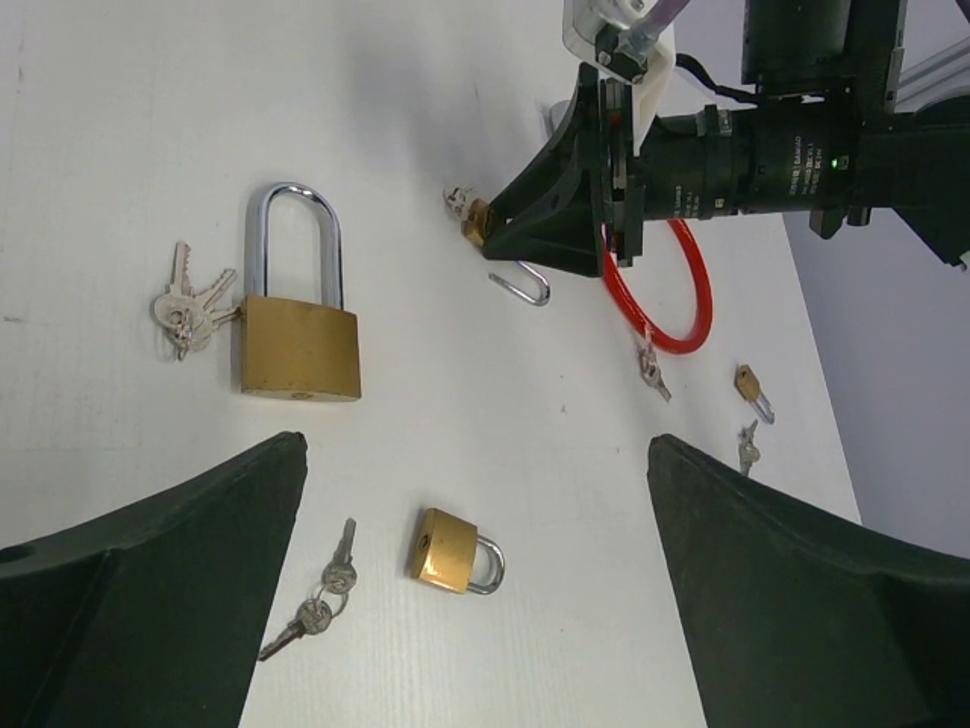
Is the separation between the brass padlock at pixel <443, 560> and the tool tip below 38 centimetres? Yes.
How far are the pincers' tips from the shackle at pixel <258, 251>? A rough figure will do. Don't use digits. Nineteen centimetres.
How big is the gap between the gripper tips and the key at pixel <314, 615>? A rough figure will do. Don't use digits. Sixteen centimetres.
